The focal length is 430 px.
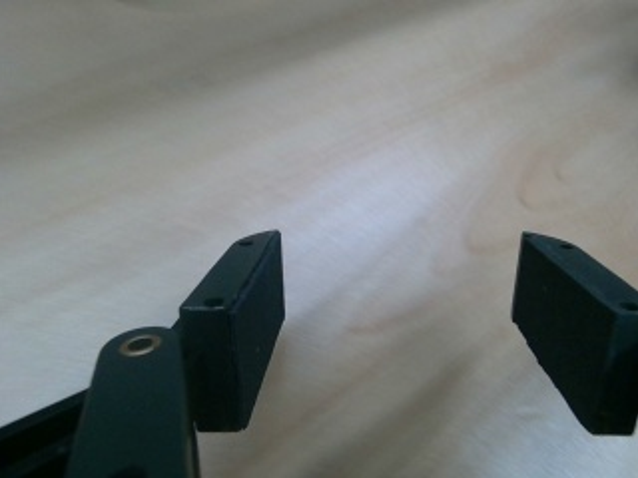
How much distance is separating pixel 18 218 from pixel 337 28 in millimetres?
139

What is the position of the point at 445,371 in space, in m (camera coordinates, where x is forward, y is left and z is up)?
(0.113, -0.034, -0.036)

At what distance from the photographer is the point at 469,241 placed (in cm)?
13.5

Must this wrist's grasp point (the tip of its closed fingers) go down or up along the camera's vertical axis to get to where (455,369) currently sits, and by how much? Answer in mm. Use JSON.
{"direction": "down", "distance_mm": 28}

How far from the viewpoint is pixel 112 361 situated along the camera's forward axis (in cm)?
6.3

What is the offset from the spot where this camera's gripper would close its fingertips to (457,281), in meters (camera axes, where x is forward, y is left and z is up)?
(0.016, -0.022, -0.005)

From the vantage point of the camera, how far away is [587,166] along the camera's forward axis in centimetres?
15.6

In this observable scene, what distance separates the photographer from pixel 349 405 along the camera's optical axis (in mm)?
108

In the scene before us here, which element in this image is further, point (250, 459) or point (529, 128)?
point (529, 128)

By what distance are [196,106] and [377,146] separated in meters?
0.066

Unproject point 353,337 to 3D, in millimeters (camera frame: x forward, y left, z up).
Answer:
(117, -10, -27)

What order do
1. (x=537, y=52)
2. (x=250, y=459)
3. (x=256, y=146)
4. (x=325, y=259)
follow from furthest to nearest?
(x=537, y=52)
(x=256, y=146)
(x=325, y=259)
(x=250, y=459)

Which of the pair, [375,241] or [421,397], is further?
[375,241]

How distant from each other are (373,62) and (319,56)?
2.2cm

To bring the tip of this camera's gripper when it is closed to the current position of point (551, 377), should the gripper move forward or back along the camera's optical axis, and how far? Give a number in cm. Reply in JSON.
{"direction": "back", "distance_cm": 3.2}

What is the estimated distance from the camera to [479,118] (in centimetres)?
16.5

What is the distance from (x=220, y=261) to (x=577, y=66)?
0.190 m

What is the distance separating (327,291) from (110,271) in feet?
0.196

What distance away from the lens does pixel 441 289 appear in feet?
0.413

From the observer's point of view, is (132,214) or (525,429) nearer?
(525,429)

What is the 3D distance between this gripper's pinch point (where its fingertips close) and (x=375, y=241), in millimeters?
22

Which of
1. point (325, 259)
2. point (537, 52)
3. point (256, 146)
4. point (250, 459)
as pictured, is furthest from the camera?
point (537, 52)

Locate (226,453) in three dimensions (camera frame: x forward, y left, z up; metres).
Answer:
(0.102, 0.021, -0.049)

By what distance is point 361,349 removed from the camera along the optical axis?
11.6 centimetres

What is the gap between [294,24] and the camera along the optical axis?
187 mm

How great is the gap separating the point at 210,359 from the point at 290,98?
4.64 inches

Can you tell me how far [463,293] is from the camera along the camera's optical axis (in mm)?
126
